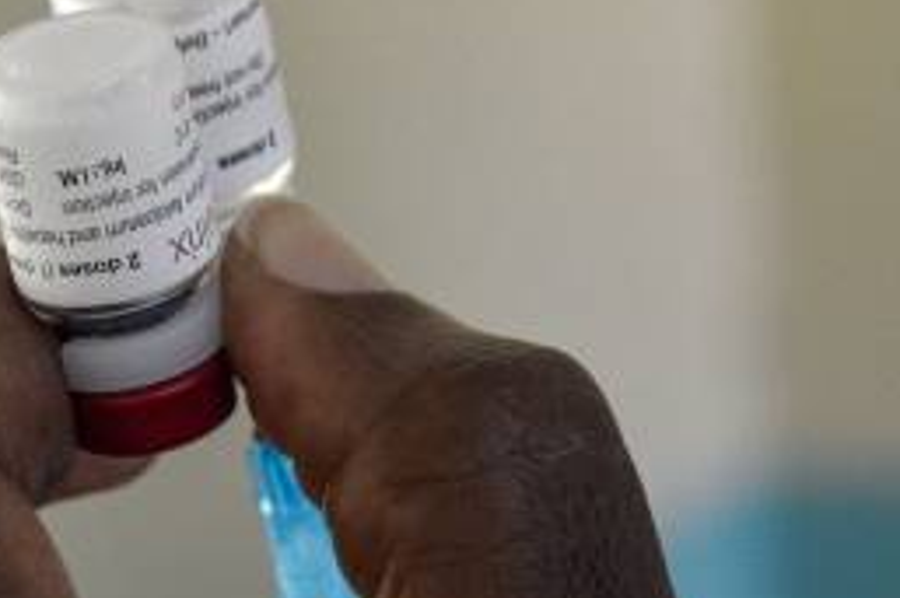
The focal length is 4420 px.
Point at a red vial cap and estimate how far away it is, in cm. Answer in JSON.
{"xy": [155, 410], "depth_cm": 36.9}
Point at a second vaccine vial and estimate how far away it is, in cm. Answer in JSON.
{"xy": [110, 222], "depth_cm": 36.0}
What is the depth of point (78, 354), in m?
0.364
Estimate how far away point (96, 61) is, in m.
0.356
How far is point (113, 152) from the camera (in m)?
0.356
